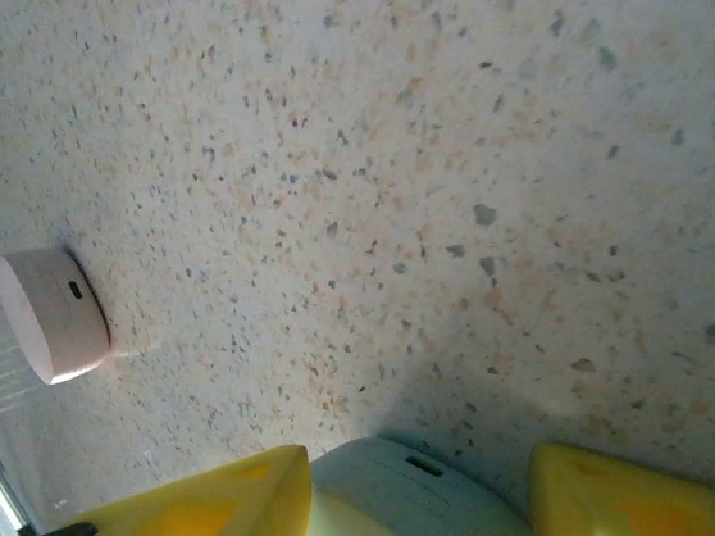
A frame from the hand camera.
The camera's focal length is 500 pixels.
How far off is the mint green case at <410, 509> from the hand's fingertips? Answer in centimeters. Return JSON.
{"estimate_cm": 0.7}

